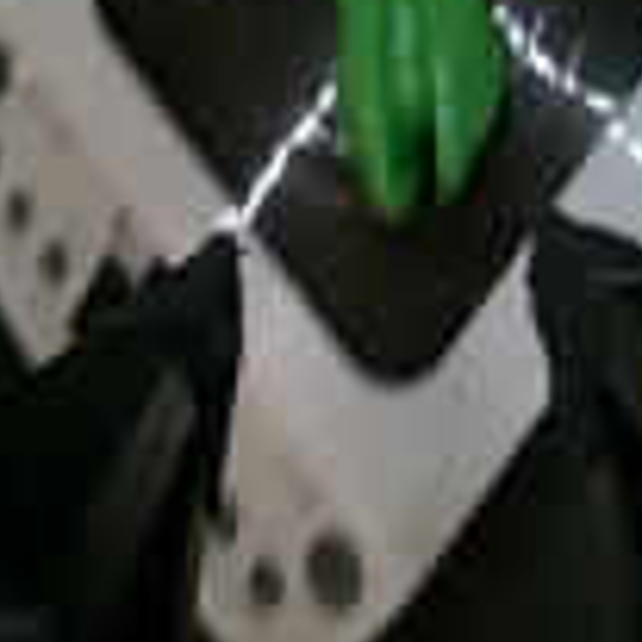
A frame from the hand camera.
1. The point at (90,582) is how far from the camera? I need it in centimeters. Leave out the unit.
8.0
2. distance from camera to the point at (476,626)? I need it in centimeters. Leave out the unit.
21.8
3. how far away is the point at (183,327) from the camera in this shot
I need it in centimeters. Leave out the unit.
11.4
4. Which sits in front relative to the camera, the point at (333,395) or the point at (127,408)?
point at (127,408)
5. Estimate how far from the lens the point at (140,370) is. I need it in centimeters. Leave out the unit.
10.4
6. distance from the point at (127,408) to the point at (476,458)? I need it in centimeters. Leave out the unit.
10.8
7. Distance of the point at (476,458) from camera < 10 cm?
No.
